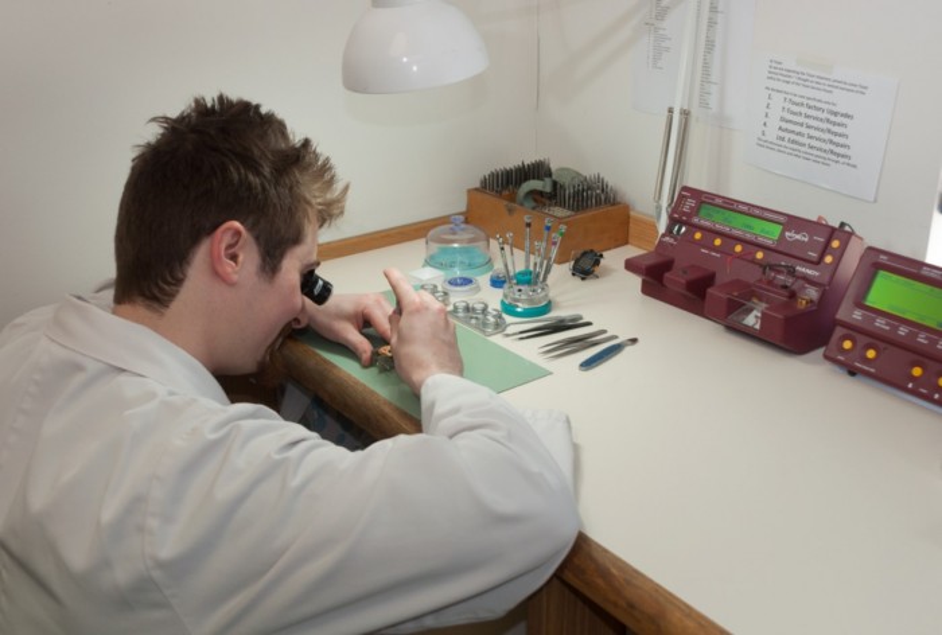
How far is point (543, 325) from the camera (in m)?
1.64
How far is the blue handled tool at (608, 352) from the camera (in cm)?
149.5
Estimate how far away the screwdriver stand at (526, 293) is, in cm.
168.0
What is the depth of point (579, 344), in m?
1.55
